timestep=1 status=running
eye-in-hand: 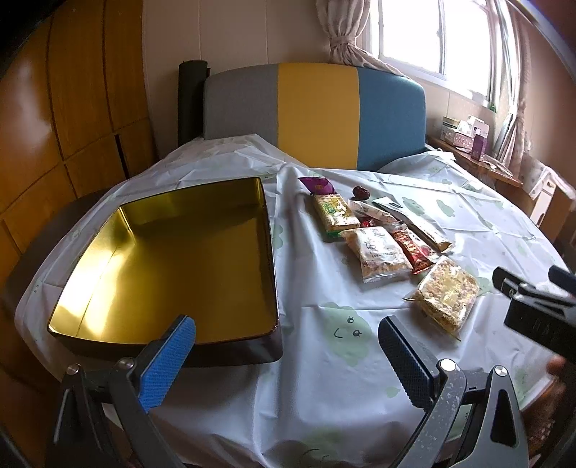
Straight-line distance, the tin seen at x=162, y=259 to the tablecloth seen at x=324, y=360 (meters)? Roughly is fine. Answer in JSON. {"result_m": 0.25}
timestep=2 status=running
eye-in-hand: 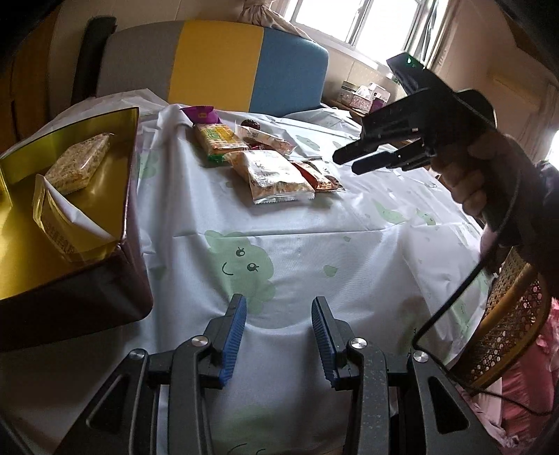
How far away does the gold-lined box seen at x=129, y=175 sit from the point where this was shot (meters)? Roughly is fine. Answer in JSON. {"result_m": 0.09}
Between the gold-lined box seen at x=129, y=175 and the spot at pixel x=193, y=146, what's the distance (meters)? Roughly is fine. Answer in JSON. {"result_m": 0.16}
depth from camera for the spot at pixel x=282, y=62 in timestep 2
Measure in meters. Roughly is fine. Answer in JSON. {"result_m": 0.73}
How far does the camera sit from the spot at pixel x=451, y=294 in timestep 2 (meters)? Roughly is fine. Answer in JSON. {"result_m": 0.19}
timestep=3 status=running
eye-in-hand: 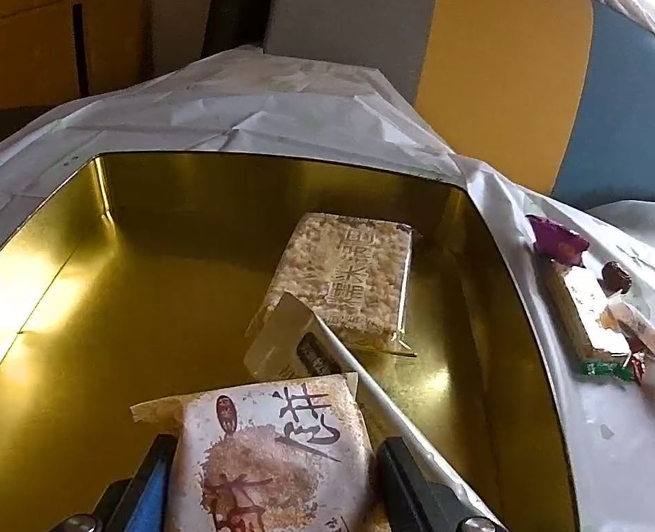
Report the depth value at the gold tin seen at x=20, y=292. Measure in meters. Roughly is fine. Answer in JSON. {"result_m": 0.20}
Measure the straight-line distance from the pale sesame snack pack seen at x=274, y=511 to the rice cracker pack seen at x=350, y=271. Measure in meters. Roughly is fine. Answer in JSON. {"result_m": 0.16}
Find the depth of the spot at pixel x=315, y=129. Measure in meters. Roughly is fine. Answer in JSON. {"result_m": 0.46}
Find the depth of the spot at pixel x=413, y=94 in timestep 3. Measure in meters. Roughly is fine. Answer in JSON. {"result_m": 0.90}
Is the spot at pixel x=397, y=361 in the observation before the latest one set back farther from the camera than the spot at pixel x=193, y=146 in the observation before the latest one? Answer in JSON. {"result": false}
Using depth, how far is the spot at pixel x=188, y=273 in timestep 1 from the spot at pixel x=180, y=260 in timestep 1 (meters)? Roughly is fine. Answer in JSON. {"result_m": 0.03}
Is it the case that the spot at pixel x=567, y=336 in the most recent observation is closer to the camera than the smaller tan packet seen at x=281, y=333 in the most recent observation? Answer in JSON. {"result": false}
